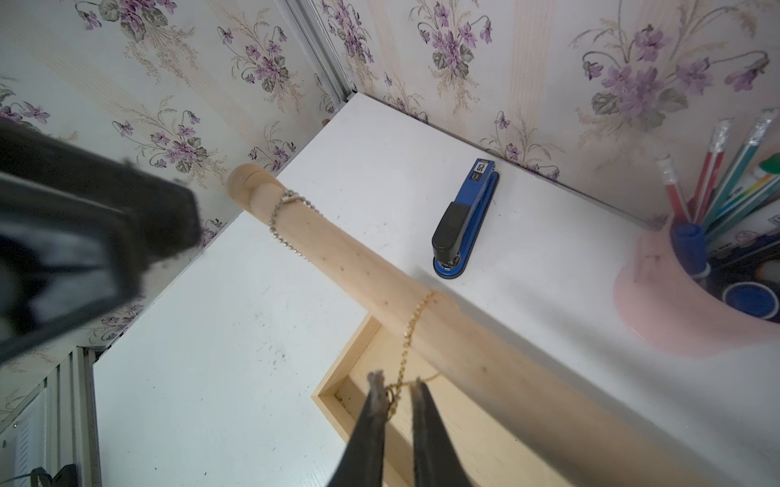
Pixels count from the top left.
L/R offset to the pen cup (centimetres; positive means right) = 20.5
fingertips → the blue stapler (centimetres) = 23.1
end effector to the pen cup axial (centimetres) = 9.9
